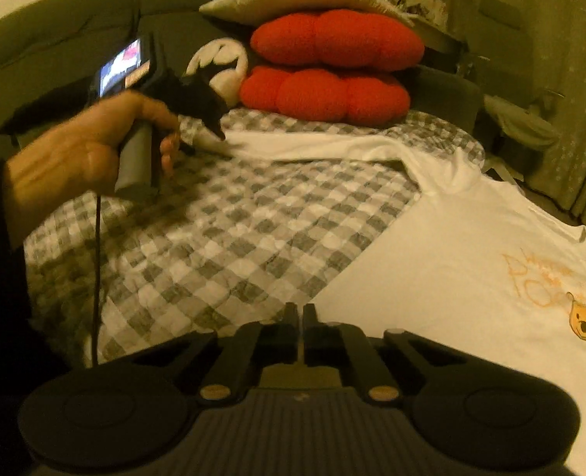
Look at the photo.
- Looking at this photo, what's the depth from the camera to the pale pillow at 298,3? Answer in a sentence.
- The distance between the lens and the pale pillow at 298,3 is 40.3 cm.
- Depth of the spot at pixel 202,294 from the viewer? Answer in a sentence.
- The spot at pixel 202,294 has a depth from the camera of 17.9 cm.
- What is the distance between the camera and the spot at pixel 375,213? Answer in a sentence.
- From the lens, the spot at pixel 375,213 is about 25.5 cm away.
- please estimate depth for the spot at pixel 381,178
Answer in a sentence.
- The range from the camera to the spot at pixel 381,178 is 31.2 cm.
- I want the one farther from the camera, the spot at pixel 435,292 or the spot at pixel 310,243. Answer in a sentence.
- Ranking the spot at pixel 435,292 and the spot at pixel 310,243 by depth, the farther comes out as the spot at pixel 310,243.
